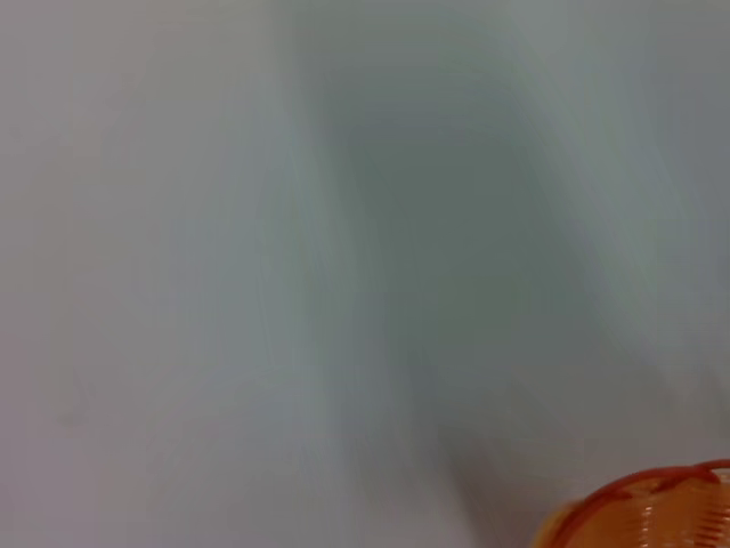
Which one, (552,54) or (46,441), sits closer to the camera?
(46,441)

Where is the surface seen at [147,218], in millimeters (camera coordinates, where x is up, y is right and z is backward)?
(22, -80, -268)

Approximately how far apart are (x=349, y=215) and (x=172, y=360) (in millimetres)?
97

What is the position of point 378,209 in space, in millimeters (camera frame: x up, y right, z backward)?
(30, 9, -306)

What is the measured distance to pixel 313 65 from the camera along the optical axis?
0.315m

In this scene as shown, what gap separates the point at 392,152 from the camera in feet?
1.043

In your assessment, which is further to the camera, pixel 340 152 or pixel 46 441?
pixel 340 152

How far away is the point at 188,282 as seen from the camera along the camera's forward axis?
0.873ft

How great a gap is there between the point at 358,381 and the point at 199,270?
0.077m

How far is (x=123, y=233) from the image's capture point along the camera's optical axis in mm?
263

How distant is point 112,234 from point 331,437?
113 mm

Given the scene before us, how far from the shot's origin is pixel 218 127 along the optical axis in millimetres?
289

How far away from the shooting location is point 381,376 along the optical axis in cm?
28.4

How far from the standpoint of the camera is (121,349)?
251 millimetres

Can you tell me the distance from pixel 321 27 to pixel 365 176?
0.243 feet

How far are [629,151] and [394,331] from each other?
171 mm

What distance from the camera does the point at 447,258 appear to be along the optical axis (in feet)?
1.020

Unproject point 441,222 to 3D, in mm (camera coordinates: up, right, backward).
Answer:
(25, 39, -316)

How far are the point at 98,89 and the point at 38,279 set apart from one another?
0.080 meters

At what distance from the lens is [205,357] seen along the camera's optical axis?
261mm
